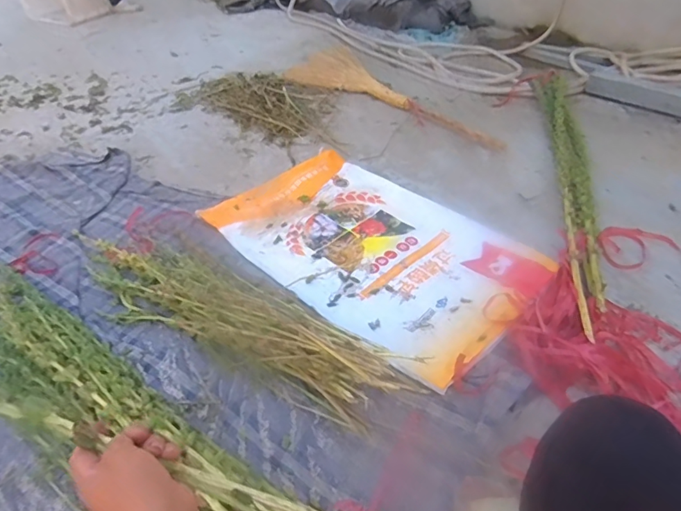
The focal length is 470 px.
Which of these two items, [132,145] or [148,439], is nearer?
[148,439]

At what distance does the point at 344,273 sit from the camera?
1.221 metres

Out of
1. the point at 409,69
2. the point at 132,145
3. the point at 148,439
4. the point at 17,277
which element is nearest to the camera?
the point at 148,439

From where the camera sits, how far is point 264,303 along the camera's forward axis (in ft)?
3.206

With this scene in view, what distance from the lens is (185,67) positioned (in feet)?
8.093

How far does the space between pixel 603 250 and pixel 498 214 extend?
331 millimetres

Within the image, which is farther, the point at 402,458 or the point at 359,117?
the point at 359,117

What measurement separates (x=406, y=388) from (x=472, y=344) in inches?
7.87

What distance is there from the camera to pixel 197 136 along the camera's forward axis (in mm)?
1922

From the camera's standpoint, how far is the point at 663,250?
1.232 m

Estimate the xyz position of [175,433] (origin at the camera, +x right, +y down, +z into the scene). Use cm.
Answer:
(-27.9, 30.5, 82.8)

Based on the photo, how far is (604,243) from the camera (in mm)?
1215

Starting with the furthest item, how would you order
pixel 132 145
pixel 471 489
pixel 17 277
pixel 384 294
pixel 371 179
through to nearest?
pixel 132 145 → pixel 371 179 → pixel 17 277 → pixel 384 294 → pixel 471 489

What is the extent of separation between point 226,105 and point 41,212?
84.4 centimetres

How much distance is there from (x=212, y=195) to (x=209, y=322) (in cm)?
67.3

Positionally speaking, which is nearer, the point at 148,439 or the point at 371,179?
the point at 148,439

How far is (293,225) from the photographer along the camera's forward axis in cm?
141.1

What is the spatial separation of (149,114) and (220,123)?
34.0cm

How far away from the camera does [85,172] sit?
1717 mm

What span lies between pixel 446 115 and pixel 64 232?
4.657 ft

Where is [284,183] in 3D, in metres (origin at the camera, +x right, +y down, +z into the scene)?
(-0.176, -0.233, 1.547)

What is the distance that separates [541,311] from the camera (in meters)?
1.008

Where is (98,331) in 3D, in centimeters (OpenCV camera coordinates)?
(-55.7, 17.7, 114.2)
